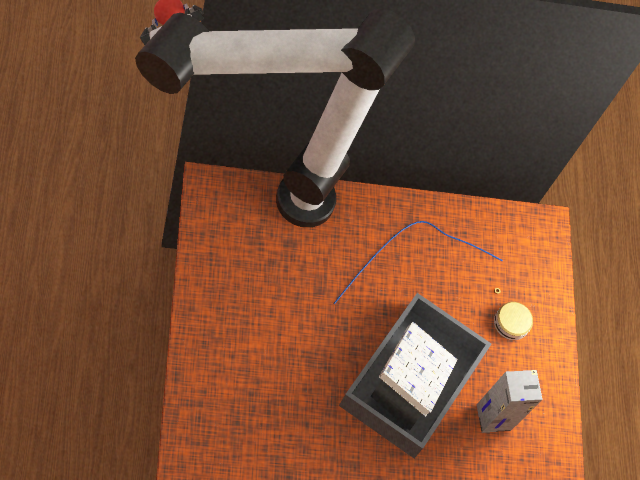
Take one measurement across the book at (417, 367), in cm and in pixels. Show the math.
Real size ≈ 13.5 cm
Edge pixels: (395, 348), (442, 388)
Size in pixels = √((442 − 395)² + (388 − 348)²) = 62 px
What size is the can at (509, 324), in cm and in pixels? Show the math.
Real size ≈ 8.9 cm
Edge pixels: (500, 334), (526, 308)
Size in pixels = √((526 − 500)² + (334 − 308)²) = 37 px
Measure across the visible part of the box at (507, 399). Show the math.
Real size ≈ 9.6 cm
Edge pixels: (493, 385), (524, 416)
Size in pixels = √((524 − 493)² + (416 − 385)²) = 44 px
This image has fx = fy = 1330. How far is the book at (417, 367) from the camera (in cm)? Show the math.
Depth = focal length × real size ÷ size in pixels = 1330 × 13.5 ÷ 62 = 289.6 cm
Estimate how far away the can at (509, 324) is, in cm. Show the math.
Depth = focal length × real size ÷ size in pixels = 1330 × 8.9 ÷ 37 = 319.9 cm
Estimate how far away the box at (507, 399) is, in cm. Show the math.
Depth = focal length × real size ÷ size in pixels = 1330 × 9.6 ÷ 44 = 290.2 cm
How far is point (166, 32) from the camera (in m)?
2.510
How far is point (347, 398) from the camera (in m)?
2.857
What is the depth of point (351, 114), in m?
2.673
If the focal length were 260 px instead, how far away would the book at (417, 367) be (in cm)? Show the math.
Depth = focal length × real size ÷ size in pixels = 260 × 13.5 ÷ 62 = 56.6 cm
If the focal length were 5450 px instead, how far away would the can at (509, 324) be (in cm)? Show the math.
Depth = focal length × real size ÷ size in pixels = 5450 × 8.9 ÷ 37 = 1310.9 cm
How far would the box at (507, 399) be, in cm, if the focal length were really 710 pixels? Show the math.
Depth = focal length × real size ÷ size in pixels = 710 × 9.6 ÷ 44 = 154.9 cm
